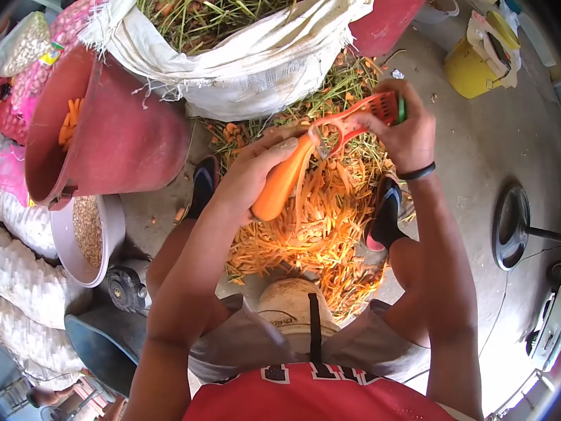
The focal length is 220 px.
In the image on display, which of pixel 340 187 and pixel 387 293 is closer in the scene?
pixel 340 187

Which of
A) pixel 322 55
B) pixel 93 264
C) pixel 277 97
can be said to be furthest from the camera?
pixel 93 264

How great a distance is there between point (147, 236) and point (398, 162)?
0.921 metres

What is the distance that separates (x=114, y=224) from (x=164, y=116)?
0.474 meters

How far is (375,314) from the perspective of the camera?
1.171ft

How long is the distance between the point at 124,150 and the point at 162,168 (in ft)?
0.725

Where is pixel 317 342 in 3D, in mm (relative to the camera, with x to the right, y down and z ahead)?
(83, 280, 396)

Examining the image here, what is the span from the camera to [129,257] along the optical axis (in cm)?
73.0

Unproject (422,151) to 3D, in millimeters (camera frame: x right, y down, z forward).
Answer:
(163, -68, 203)

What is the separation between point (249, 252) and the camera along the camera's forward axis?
73.0cm

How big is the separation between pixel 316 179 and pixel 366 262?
1.337ft

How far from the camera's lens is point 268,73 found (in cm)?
32.3

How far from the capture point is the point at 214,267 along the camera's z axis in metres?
0.262

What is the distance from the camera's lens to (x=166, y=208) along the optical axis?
79.0 centimetres

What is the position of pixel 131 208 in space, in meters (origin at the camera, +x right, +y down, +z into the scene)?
(-0.649, -0.012, 0.782)

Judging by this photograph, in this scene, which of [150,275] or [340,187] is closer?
[150,275]

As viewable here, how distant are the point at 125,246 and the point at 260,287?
0.622 meters

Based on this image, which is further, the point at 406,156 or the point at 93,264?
the point at 93,264

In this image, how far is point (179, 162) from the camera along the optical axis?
730mm

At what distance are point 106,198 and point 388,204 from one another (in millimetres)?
1037

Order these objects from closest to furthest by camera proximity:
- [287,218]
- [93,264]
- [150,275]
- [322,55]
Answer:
[150,275] < [322,55] < [287,218] < [93,264]

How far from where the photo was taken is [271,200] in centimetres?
24.6

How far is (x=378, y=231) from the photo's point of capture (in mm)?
692
